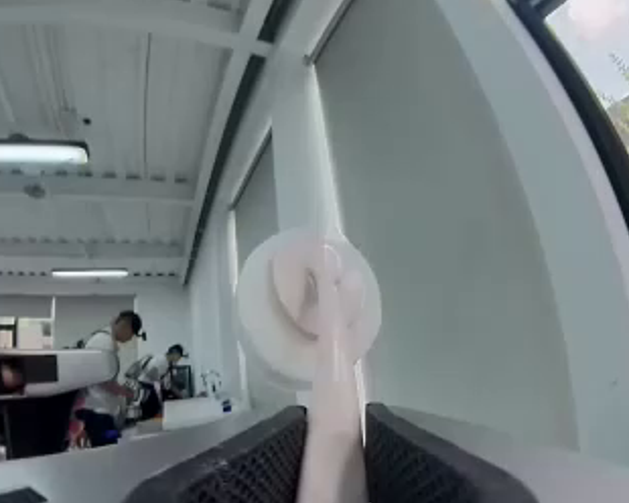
**Question:** Please identify which of the surface at <80, 100> and the surface at <149, 157> is nearest the camera.
**Answer:** surface at <80, 100>

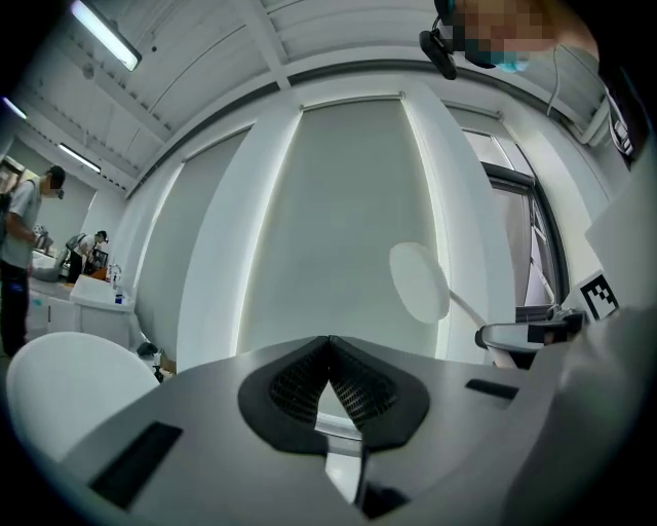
**Question:** Please identify which of the surface at <441, 233> and the surface at <345, 357> is nearest the camera.
**Answer:** surface at <345, 357>

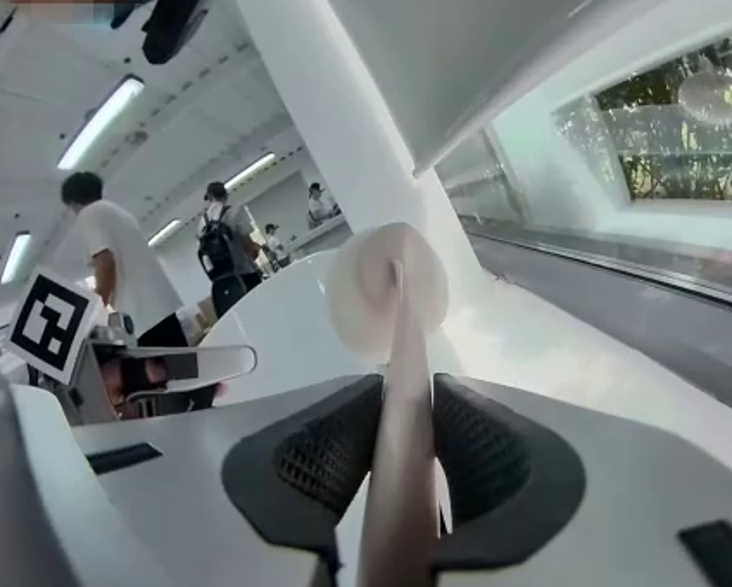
**Question:** Please identify which of the surface at <580, 157> and the surface at <541, 75> is nearest the camera.
**Answer:** surface at <541, 75>

